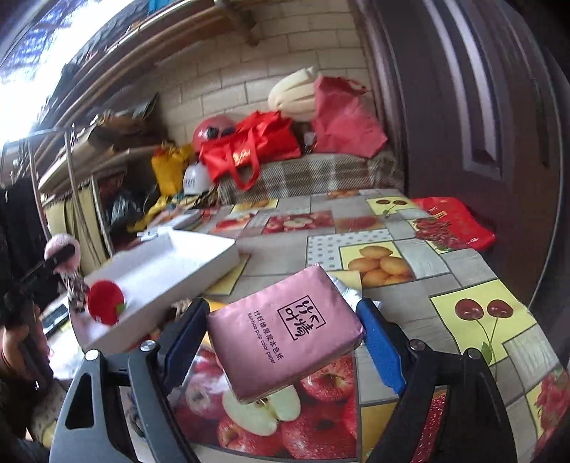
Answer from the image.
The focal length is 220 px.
Determine whether the spot at pixel (158, 145) is positioned farther from the camera than the spot at pixel (378, 125).
=> yes
Is it the case that the spot at pixel (114, 246) lies farther from the camera than the spot at pixel (299, 298)?
=> yes
Which of the two, the spot at pixel (272, 181) or the spot at pixel (284, 336), is further from the camera?
=> the spot at pixel (272, 181)
